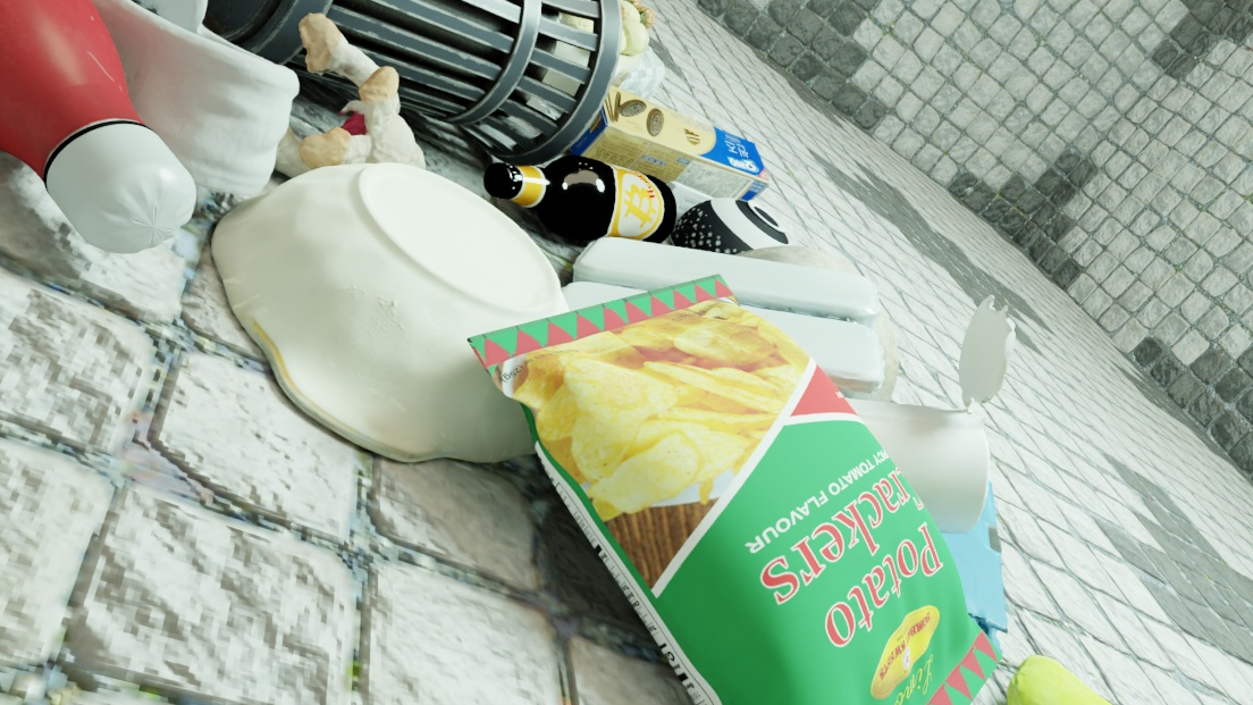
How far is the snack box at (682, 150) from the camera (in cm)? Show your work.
Opposite edges: (591, 125), (769, 179)
Physical size ≈ 17.4 cm
Apparent size = sqrt((769 - 591)^2 + (179 - 125)^2) = 186 px
Focal length ≈ 1040 px
Distance from the camera = focal length * physical size / apparent size = 1040 * 17.4 / 186 = 97.3 cm
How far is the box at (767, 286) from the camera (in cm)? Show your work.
Opposite edges: (581, 251), (895, 351)
Physical size ≈ 21.2 cm
Apparent size = sqrt((895 - 581)^2 + (351 - 251)^2) = 330 px
Distance from the camera = focal length * physical size / apparent size = 1040 * 21.2 / 330 = 66.8 cm
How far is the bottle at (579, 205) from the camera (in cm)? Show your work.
Opposite edges: (483, 176), (674, 225)
Physical size ≈ 14.2 cm
Apparent size = sqrt((674 - 483)^2 + (225 - 176)^2) = 197 px
Distance from the camera = focal length * physical size / apparent size = 1040 * 14.2 / 197 = 75.0 cm
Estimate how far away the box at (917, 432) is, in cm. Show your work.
Opposite edges: (871, 431), (1013, 323)
Physical size ≈ 10.7 cm
Apparent size = sqrt((1013 - 871)^2 + (431 - 323)^2) = 178 px
Distance from the camera = focal length * physical size / apparent size = 1040 * 10.7 / 178 = 62.5 cm
